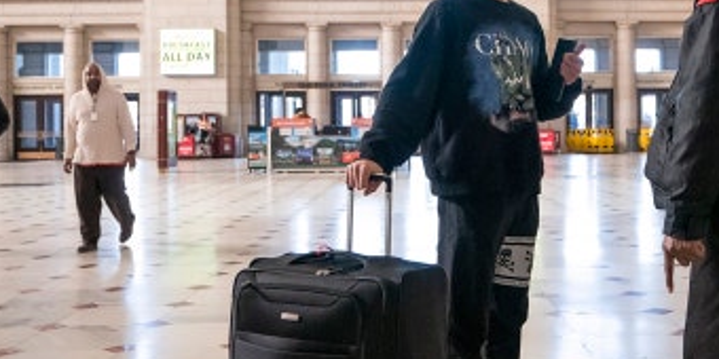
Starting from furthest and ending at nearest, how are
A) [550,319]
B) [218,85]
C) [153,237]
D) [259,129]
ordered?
[218,85] > [259,129] > [153,237] > [550,319]

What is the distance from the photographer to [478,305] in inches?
113

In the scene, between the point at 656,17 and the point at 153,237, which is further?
the point at 656,17

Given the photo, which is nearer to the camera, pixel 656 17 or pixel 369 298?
pixel 369 298

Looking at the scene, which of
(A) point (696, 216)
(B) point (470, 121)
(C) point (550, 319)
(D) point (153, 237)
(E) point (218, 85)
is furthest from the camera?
(E) point (218, 85)

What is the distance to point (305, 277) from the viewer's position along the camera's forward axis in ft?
7.45

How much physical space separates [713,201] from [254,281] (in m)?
1.11

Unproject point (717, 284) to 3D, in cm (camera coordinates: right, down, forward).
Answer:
(88, 26, 224)

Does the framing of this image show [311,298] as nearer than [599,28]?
Yes

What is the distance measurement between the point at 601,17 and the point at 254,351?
109 ft

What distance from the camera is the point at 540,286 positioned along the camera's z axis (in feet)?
21.6

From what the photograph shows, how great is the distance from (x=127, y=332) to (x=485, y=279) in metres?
3.11

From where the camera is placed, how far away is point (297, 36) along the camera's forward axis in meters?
34.5

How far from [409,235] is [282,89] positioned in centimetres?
2440

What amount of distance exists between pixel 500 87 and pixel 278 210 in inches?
401

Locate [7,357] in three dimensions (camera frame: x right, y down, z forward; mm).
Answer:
(-1729, 881, 4917)

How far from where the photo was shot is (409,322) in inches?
89.1

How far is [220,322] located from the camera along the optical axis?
5.64 m

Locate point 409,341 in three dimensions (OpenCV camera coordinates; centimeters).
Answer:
(12, 39, 227)

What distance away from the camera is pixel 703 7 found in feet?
7.25

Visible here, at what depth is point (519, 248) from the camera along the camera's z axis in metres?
2.99

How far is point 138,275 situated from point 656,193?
5.78 meters

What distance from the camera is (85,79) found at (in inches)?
361
